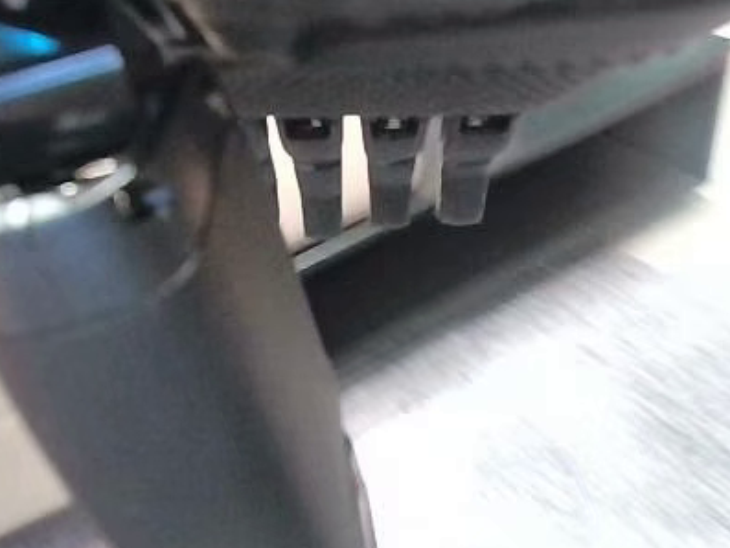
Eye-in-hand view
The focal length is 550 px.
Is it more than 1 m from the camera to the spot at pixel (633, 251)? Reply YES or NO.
NO
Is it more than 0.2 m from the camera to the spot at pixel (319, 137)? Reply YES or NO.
NO
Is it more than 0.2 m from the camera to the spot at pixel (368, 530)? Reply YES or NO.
NO
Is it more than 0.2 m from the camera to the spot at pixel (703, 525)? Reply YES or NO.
YES
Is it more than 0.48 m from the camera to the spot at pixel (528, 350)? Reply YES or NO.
YES
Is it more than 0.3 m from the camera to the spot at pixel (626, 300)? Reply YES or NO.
YES
